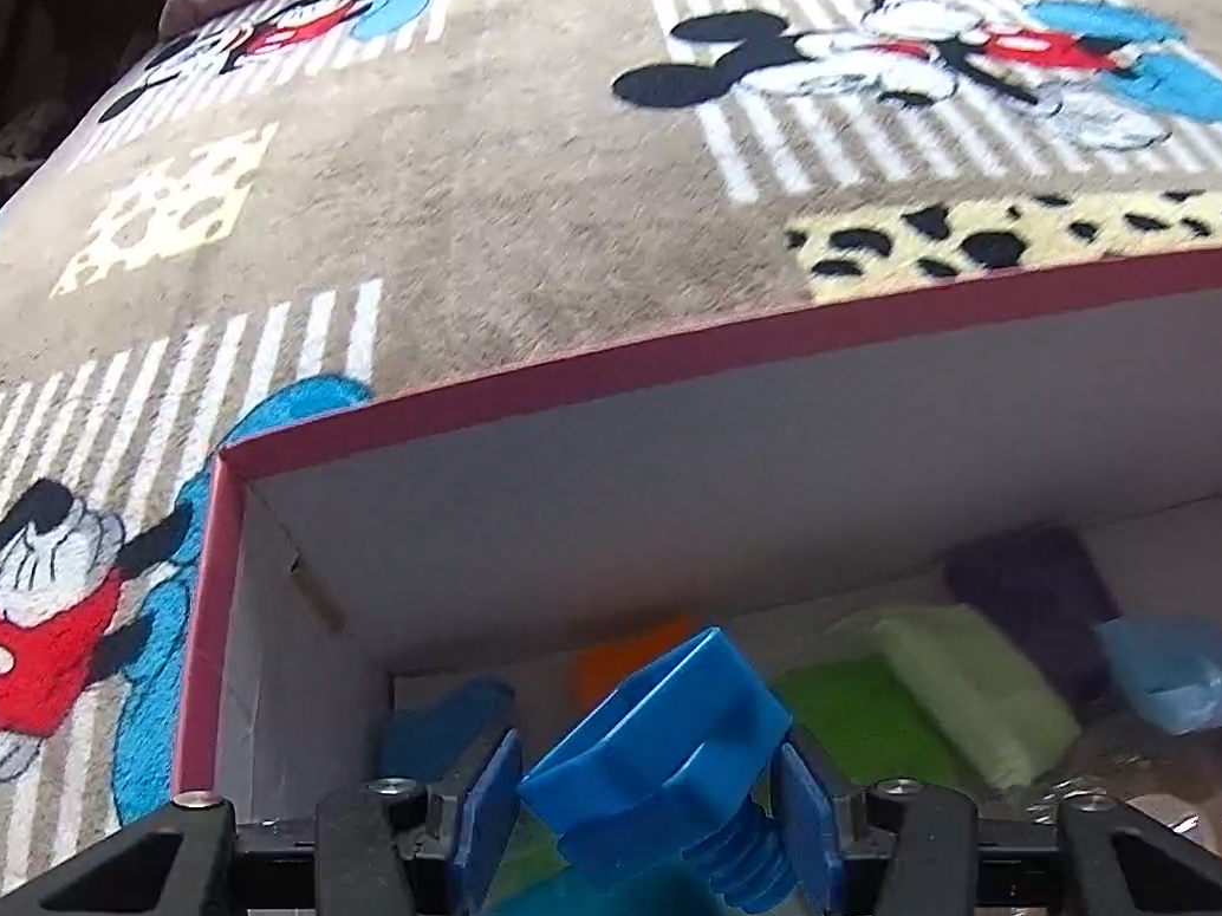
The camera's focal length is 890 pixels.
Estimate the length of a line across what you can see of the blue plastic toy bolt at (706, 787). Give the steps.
Real size ≈ 4.0 cm
Edges: (592, 882), (790, 719)
Size in pixels = √((790 - 592)² + (882 - 719)²) = 256 px
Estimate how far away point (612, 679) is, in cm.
23.1
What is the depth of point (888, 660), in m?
0.206
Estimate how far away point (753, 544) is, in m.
0.222
